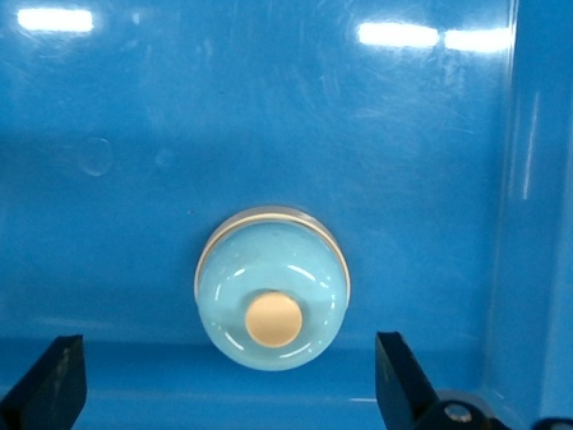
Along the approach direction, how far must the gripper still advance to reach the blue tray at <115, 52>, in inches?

2.1 inches from the fingertips.

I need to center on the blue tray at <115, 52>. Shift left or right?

Looks like left.

